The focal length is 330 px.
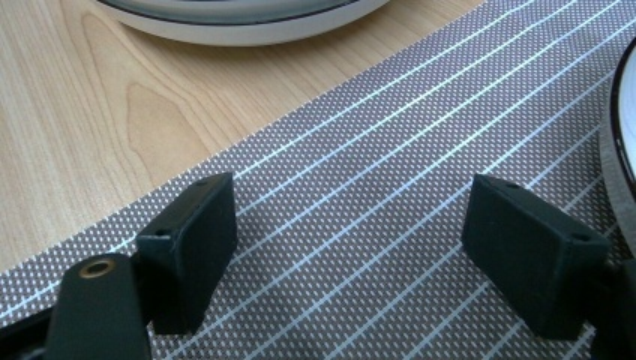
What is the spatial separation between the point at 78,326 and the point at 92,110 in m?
0.114

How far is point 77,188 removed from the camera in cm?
11.4

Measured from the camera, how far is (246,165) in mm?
117

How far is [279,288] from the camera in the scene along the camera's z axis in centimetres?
9.7

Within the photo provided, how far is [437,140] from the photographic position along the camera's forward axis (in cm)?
12.2

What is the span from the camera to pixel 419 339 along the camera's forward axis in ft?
0.295

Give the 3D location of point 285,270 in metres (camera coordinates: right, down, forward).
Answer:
(-0.009, 0.027, 0.099)

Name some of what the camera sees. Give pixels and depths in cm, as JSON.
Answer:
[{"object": "grey striped placemat", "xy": [375, 150], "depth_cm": 12.0}]

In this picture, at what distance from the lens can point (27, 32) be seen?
0.153m

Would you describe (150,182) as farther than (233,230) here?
Yes

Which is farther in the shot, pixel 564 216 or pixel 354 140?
pixel 354 140

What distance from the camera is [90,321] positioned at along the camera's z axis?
4.6 centimetres

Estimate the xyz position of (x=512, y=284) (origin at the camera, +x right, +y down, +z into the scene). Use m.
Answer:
(0.044, 0.023, 0.073)

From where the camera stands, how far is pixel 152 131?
0.125 meters

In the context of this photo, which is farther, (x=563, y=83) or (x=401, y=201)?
(x=563, y=83)

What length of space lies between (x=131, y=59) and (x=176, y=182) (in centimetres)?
7.1

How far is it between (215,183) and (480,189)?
0.067 metres
